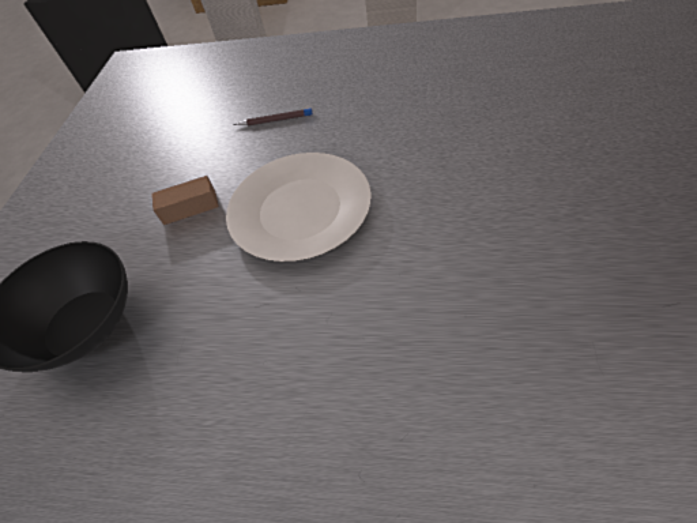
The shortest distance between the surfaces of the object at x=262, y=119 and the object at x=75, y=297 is 11 inches.
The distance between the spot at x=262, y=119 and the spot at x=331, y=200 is 8 inches.
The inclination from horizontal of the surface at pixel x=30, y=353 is 48°.
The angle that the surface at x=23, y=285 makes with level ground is 64°.
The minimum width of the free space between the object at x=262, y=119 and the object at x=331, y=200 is 4 inches.
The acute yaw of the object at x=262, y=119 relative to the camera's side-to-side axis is 5°.
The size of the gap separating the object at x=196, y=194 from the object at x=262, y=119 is 5 inches.
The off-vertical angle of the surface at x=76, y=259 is 29°.
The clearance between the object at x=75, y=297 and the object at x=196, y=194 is 3 inches.
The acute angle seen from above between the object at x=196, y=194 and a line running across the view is 18°.
